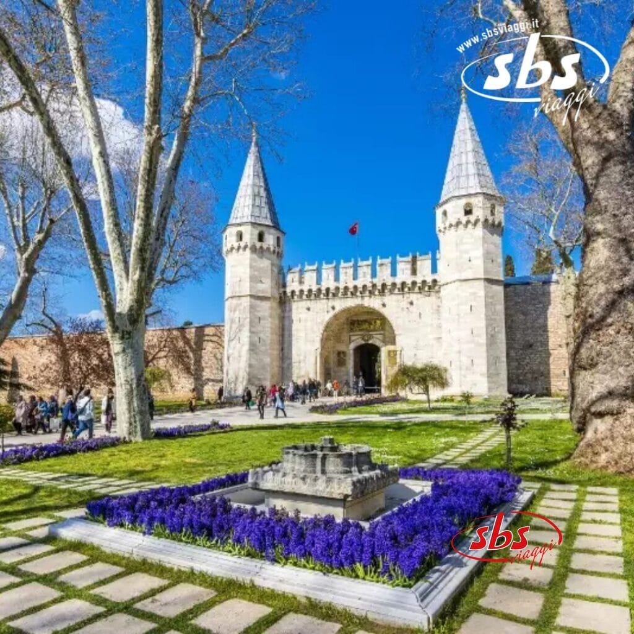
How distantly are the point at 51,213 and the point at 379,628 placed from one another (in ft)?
54.0

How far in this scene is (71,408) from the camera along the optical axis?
1227 cm

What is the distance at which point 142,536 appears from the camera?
385 cm

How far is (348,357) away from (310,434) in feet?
72.4

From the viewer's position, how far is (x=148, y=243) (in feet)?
34.1

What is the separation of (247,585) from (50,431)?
15068 millimetres

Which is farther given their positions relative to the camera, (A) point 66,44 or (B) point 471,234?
(B) point 471,234

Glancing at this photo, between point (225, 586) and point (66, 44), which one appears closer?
point (225, 586)

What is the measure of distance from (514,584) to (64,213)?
15.5 m

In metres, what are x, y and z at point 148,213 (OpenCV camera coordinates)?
(-3.44, -2.10, 10.20)

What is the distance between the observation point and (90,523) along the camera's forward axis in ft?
13.8

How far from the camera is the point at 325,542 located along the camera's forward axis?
3.24 meters

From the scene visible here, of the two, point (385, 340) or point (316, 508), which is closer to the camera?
point (316, 508)

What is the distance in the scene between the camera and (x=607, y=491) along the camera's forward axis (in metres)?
5.52

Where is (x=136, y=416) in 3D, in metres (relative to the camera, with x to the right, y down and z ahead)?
(-3.88, 2.13, 10.73)

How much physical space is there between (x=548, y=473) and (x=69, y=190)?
953 cm

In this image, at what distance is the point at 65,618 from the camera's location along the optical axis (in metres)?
2.70

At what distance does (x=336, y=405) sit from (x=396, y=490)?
604 inches

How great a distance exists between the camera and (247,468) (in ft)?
24.1

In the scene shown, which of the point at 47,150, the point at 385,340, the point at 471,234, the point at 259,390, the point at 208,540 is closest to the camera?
the point at 208,540

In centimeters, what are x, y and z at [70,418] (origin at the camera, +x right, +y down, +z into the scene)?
(-600, 246, 1215)

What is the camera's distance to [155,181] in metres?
10.1

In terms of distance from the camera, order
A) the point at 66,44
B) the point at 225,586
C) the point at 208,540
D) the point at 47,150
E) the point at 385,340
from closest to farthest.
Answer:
the point at 225,586 → the point at 208,540 → the point at 66,44 → the point at 47,150 → the point at 385,340
